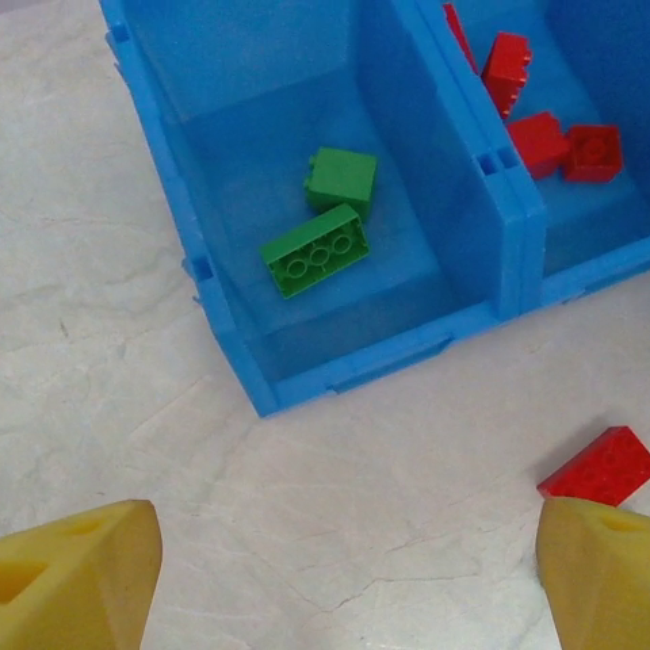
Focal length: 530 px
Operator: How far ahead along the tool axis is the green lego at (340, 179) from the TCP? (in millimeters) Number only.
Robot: 272
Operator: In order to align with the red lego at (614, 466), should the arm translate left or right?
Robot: right
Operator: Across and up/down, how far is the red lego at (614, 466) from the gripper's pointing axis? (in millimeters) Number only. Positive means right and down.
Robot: 158, 136
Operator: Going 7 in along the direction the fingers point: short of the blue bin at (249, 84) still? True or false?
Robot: True
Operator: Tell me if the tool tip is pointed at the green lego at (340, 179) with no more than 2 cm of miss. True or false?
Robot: True
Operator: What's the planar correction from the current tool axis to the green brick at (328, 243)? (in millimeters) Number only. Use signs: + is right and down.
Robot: -9, 27
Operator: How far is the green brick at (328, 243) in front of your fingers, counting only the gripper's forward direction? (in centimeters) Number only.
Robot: 25.4
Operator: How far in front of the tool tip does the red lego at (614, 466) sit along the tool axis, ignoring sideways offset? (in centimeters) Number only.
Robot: 17.3
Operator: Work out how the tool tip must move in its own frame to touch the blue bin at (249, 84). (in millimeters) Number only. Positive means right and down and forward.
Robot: -65, -62, 338
